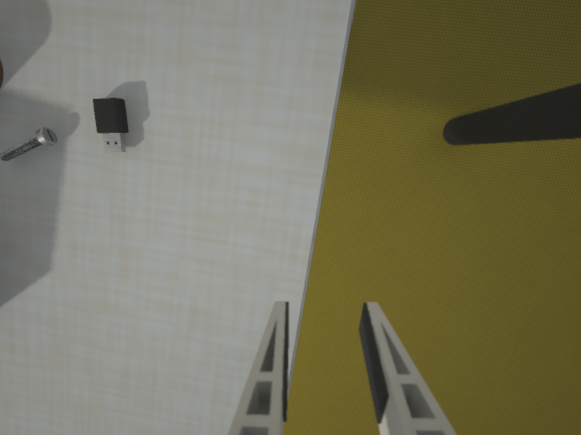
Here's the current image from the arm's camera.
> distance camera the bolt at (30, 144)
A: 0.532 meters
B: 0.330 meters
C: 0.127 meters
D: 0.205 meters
D
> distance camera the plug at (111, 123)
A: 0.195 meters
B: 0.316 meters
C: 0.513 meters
A
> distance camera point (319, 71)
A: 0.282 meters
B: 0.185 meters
B
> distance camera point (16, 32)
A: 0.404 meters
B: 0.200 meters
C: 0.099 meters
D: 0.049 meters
B
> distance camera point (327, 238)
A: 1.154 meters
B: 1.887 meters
A
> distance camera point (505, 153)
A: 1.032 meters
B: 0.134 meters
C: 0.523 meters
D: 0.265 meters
A
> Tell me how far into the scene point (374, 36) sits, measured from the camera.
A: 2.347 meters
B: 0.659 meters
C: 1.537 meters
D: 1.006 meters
D
